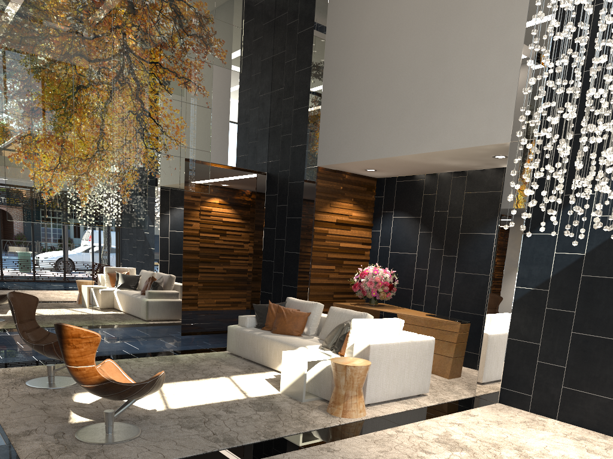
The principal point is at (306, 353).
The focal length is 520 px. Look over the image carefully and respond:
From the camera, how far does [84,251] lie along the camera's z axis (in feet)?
24.1

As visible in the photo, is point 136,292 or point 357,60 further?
point 136,292

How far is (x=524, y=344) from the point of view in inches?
216

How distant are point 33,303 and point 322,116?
4.92 m

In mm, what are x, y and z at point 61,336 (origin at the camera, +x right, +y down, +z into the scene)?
(-1700, -119, 3589)

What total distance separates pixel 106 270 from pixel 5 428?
402 cm

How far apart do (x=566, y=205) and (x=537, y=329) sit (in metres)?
1.24

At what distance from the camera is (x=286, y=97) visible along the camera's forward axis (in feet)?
27.4

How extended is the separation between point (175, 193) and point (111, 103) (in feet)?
5.92

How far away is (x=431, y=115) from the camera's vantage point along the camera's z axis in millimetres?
6197

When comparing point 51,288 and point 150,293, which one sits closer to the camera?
point 51,288

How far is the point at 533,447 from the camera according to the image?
4.44 metres

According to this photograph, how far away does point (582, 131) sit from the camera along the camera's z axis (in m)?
3.48

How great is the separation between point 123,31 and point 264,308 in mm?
3763

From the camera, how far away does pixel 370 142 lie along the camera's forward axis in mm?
6996

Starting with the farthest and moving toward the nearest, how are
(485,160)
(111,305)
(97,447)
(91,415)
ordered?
(111,305)
(485,160)
(91,415)
(97,447)

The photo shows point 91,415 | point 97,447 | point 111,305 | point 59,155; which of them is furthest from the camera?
point 111,305

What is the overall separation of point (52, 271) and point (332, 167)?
4325 mm

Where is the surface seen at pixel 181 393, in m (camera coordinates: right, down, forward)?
(-1.29, 0.41, 5.29)

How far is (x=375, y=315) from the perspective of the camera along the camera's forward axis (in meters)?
8.73

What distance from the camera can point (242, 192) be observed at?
12.0m

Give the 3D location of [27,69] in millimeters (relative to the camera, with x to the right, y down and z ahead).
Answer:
(-3100, -3154, 5730)

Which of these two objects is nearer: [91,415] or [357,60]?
[91,415]
